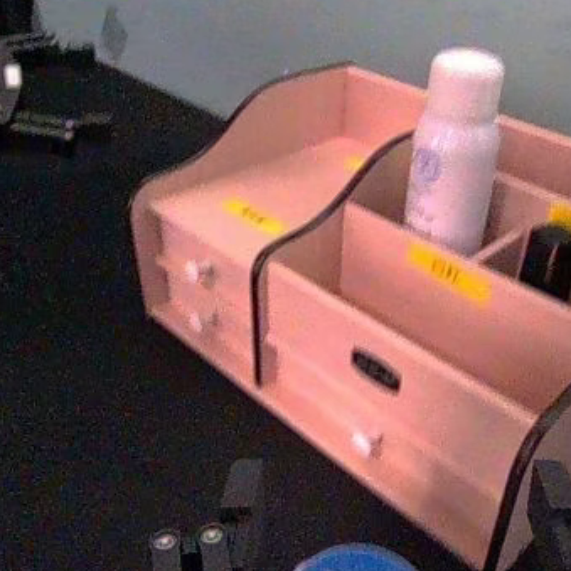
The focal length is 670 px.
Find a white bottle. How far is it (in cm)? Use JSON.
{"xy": [455, 152], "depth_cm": 32.2}
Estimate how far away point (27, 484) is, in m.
0.33
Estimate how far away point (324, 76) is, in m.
0.47
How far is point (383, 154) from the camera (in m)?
0.38
